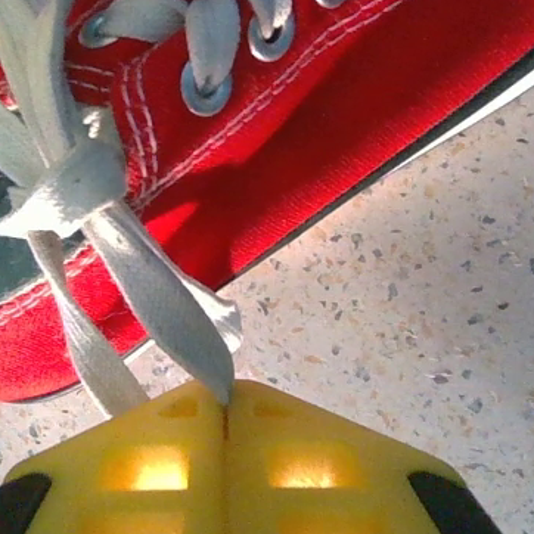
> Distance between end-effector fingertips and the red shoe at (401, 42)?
Approximately 71 millimetres
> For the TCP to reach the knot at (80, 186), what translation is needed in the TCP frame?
Left by 20 millimetres, then up by 38 millimetres, then forward by 3 millimetres
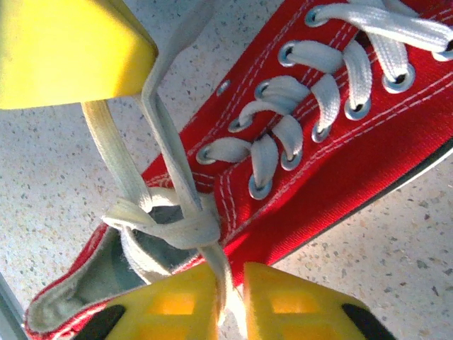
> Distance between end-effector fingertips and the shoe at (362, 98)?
Approximately 74 millimetres
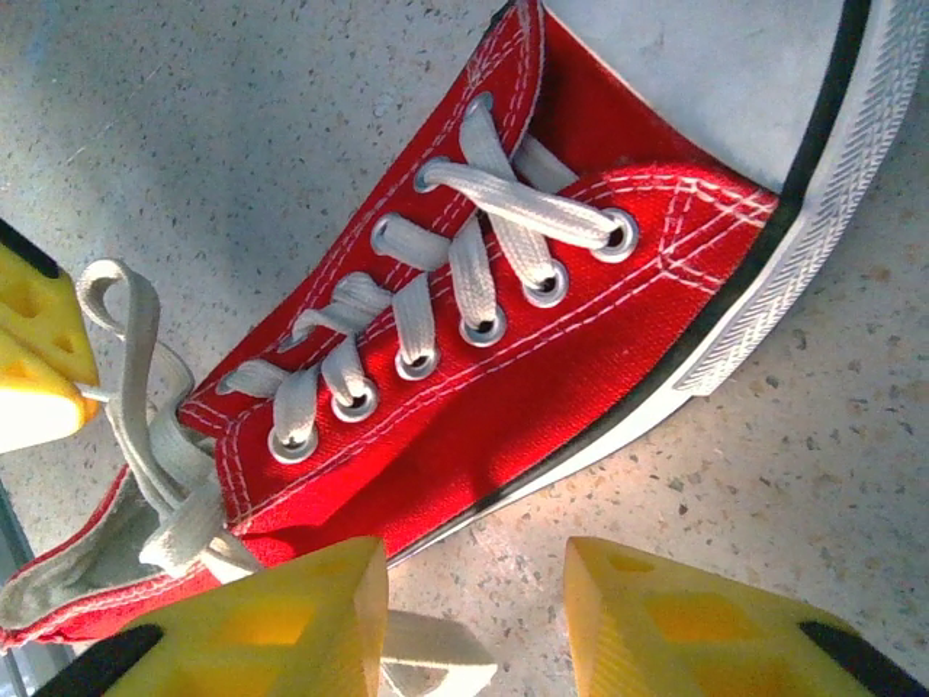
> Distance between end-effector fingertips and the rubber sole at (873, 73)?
Approximately 98 millimetres
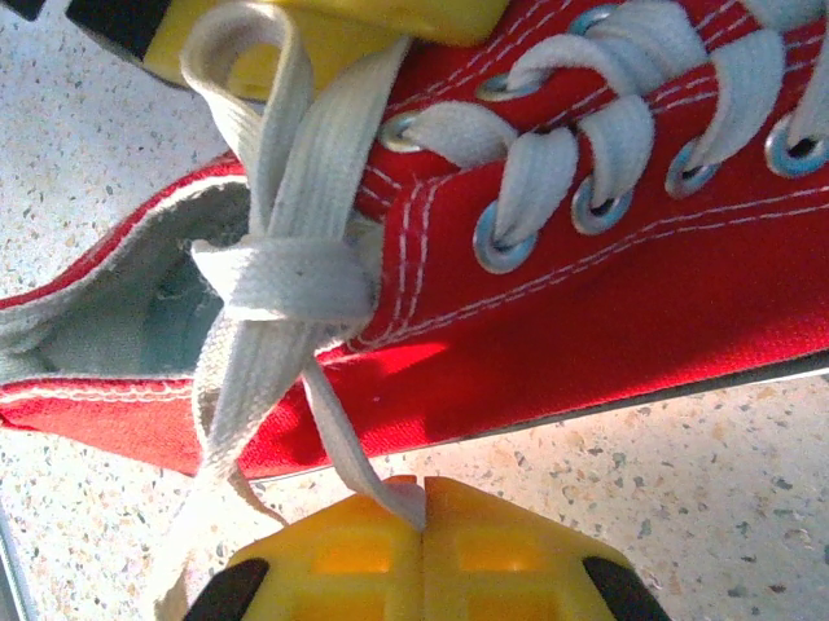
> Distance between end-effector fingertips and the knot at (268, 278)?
Approximately 56 millimetres
